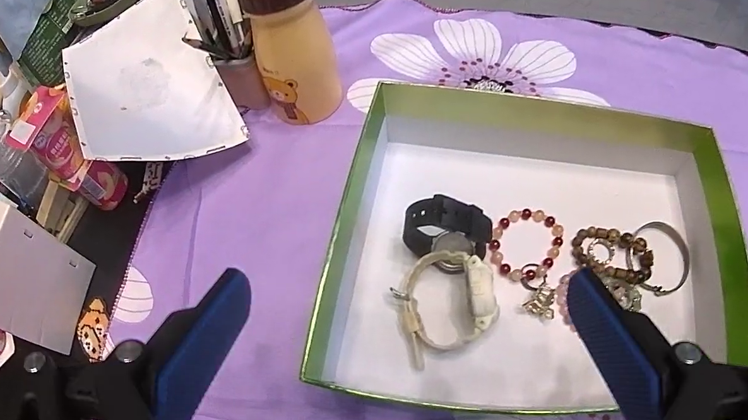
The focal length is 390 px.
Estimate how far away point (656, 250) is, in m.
0.265
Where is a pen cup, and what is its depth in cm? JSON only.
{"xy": [240, 77], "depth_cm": 32.4}
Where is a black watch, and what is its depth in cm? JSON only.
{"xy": [464, 225], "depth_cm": 22.4}
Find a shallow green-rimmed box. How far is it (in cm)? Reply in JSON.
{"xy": [608, 168], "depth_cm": 31.0}
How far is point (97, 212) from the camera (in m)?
0.301
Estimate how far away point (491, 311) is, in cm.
21.7
